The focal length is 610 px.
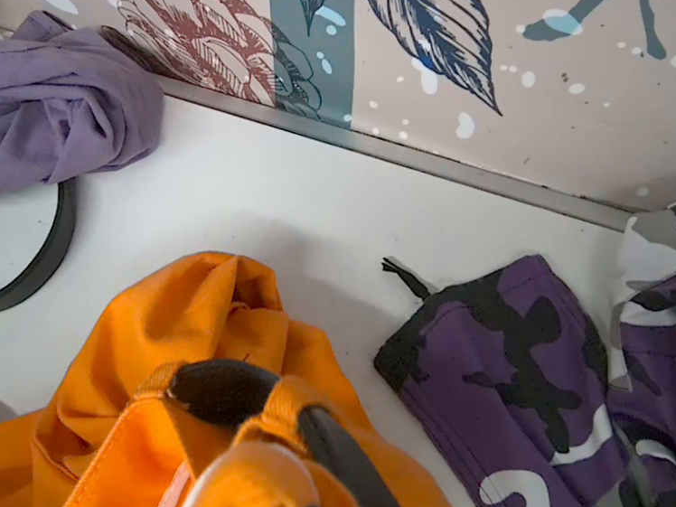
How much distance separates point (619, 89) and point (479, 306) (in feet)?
0.65

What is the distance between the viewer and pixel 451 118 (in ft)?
1.93

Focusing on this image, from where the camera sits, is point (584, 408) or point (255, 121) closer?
point (584, 408)

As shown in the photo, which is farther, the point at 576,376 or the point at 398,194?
the point at 398,194

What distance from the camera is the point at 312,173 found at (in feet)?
1.92

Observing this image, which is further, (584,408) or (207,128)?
(207,128)

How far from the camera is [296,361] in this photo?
443mm

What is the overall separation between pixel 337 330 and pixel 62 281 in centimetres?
24.8

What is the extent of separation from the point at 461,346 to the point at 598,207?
202 mm

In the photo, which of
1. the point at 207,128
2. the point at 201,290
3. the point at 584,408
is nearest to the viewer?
the point at 201,290

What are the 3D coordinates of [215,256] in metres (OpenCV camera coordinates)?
(-0.091, 0.000, 0.441)

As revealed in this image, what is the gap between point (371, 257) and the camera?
543 millimetres

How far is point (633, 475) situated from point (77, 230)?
482 mm

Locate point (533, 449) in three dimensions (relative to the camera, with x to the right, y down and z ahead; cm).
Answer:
(13.1, 12.3, 44.5)

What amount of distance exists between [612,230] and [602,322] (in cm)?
9.3

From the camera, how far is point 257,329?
17.42 inches

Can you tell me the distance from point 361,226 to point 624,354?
0.23 m

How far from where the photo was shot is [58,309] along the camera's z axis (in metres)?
0.52

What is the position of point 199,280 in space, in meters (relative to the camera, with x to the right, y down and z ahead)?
(-0.100, 0.016, 0.428)

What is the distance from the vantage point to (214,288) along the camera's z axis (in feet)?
1.37

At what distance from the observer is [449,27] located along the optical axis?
1.684 ft

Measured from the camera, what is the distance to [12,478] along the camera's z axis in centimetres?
43.3

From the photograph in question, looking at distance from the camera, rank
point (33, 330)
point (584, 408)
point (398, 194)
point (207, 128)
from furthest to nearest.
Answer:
1. point (207, 128)
2. point (398, 194)
3. point (33, 330)
4. point (584, 408)
